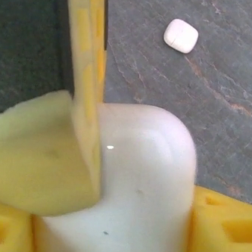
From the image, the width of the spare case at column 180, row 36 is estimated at 1.8 inches.
